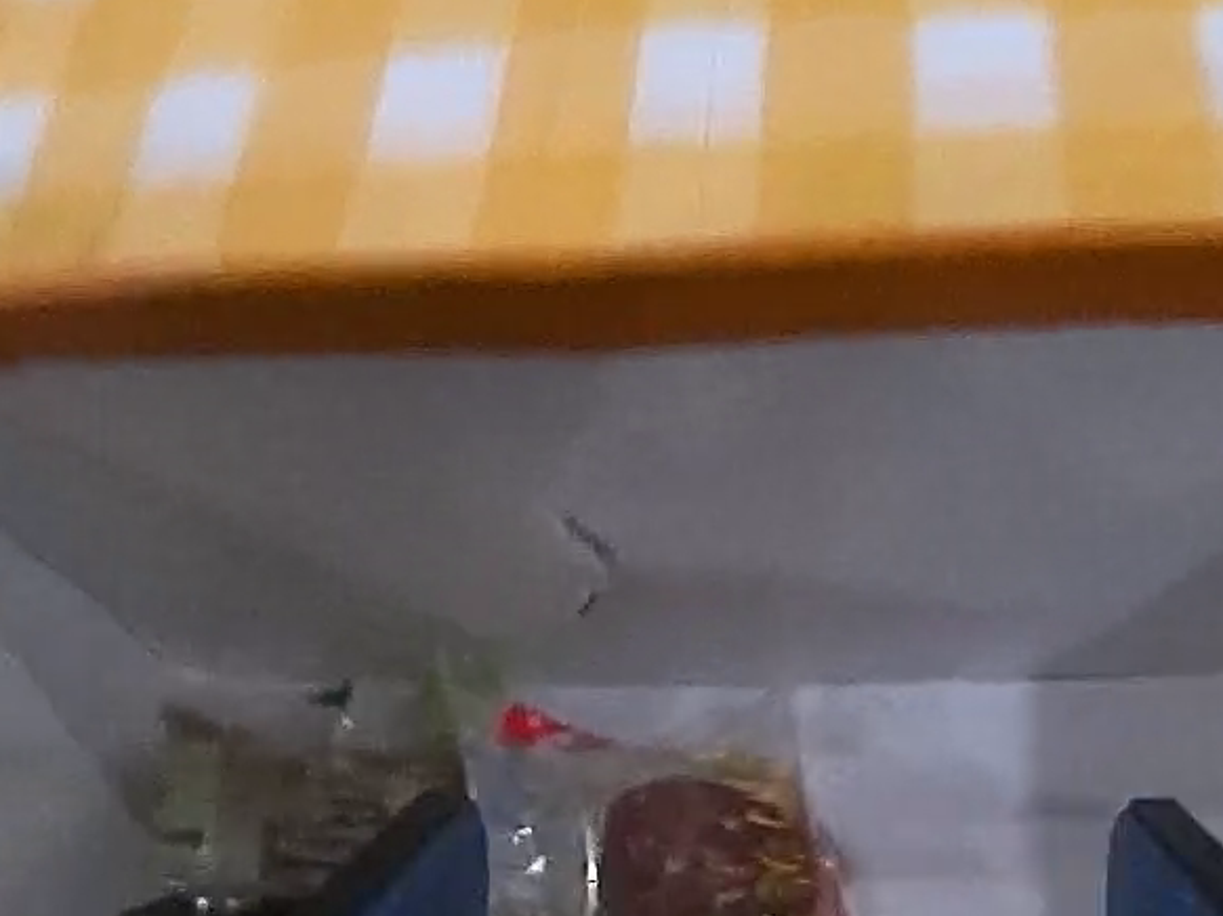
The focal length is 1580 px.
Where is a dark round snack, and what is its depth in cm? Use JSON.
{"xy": [702, 875], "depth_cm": 19.4}
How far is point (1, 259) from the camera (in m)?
0.304
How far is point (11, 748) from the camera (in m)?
0.201
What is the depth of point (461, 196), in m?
0.293
